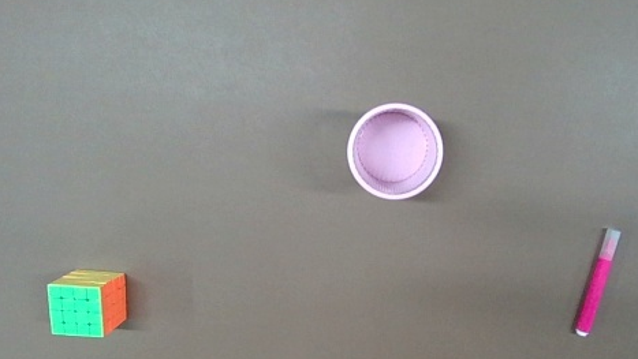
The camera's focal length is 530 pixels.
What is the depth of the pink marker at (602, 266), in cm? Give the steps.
Actual size: about 13.0 cm
Edge pixels: (582, 334), (613, 230)
Apparent size = sqrt((613 - 582)^2 + (334 - 230)^2) = 109 px
Depth = focal length * actual size / apparent size = 530 * 13.0 / 109 = 63.2 cm
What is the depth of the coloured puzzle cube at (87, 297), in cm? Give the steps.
Actual size: about 7.7 cm
Edge pixels: (87, 270), (87, 336)
Apparent size = 336 - 270 = 66 px
Depth = focal length * actual size / apparent size = 530 * 7.7 / 66 = 61.8 cm
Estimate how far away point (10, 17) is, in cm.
56.4
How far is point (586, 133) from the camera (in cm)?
58.8
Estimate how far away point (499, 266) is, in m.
0.626
